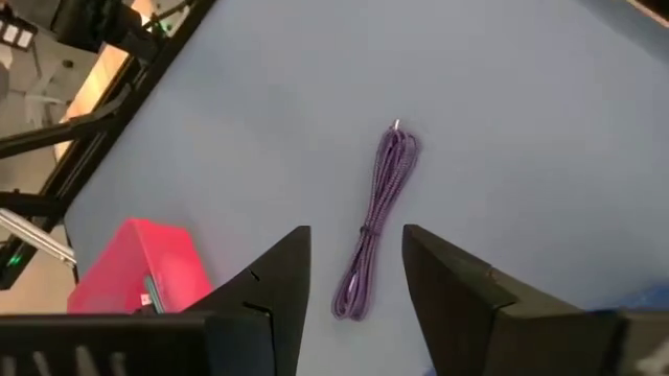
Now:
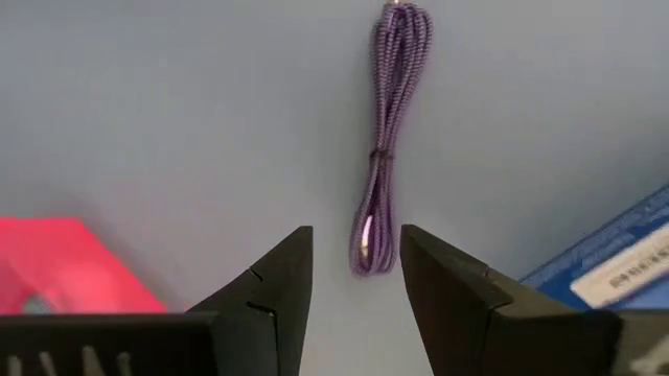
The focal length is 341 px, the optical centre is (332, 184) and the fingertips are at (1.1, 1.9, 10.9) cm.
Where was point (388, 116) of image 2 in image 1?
[377, 201]
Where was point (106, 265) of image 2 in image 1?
[193, 267]
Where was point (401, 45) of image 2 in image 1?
[394, 157]
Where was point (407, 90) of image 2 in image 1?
[394, 186]
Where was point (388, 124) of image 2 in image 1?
[377, 207]
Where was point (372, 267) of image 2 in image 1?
[347, 311]
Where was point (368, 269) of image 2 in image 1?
[344, 312]
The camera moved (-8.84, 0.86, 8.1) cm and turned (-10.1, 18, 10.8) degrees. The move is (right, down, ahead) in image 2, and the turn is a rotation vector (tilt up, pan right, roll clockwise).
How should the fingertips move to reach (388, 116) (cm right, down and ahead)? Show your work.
In image 1: (377, 201)
Lens distortion: small
Corrected for the turn = (377, 201) rotated by (10.1, -18, -10.8) degrees = (266, 142)
Parallax in x = 266 - 388 = -122 px
Pixels from centre = 266 - 332 = -66 px
Depth = (focal length × move right - pixels from centre × move ahead) / parallax = (341 × (-8.84) - (-66) × 8.1) / (-122) = (-3014.44 - (-534.6)) / (-122) = -2479.84 / (-122) = 20.3 cm
Right of the camera = (x - centre x) × depth / focal length = (388 - 332) × 20.3 / 341 = 3.3 cm
Down from the camera = (y - centre y) × depth / focal length = (116 - 184) × 20.3 / 341 = -4.0 cm
From the fingertips = (right, down, depth) - fingertips = (3.3, -4.0, 20.3) - (1.1, 1.9, 10.9) = (2.2, -5.9, 9.4) cm
Would the fingertips close on that exact spot? no
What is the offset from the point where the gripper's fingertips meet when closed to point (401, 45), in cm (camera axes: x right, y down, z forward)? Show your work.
In image 1: (394, 157)
Lens distortion: small
Corrected for the turn = (394, 157) rotated by (10.1, -18, -10.8) degrees = (274, 94)
Parallax in x = 274 - 401 = -127 px
Pixels from centre = 274 - 332 = -58 px
Depth = (focal length × move right - pixels from centre × move ahead) / parallax = (341 × (-8.84) - (-58) × 8.1) / (-127) = (-3014.44 - (-469.8)) / (-127) = -2544.64 / (-127) = 20.0 cm
Right of the camera = (x - centre x) × depth / focal length = (401 - 332) × 20.0 / 341 = 4.0 cm
Down from the camera = (y - centre y) × depth / focal length = (45 - 184) × 20.0 / 341 = -8.2 cm
From the fingertips = (right, down, depth) - fingertips = (4.0, -8.2, 20.0) - (1.1, 1.9, 10.9) = (2.9, -10.1, 9.1) cm
Would the fingertips close on that exact spot? no
